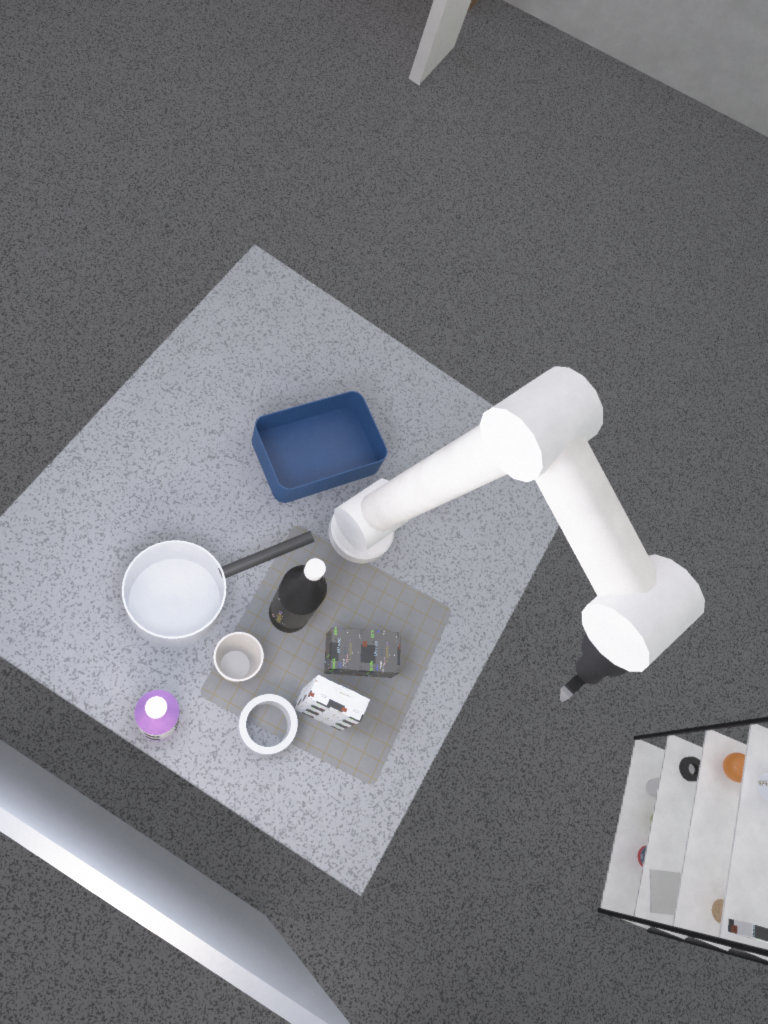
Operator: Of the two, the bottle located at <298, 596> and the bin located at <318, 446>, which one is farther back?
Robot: bin
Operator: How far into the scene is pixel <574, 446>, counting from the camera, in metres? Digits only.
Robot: 0.87
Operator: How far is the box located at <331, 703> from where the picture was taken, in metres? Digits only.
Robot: 1.23
